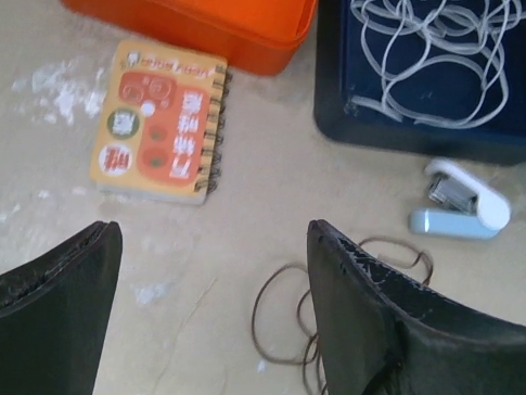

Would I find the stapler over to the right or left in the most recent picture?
Right.
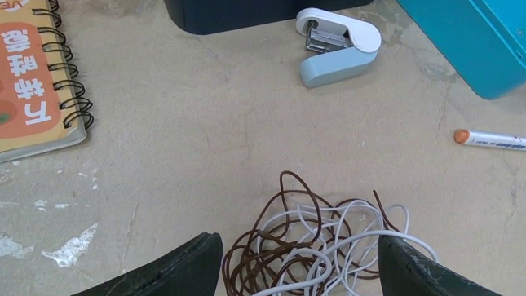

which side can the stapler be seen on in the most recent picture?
Right.
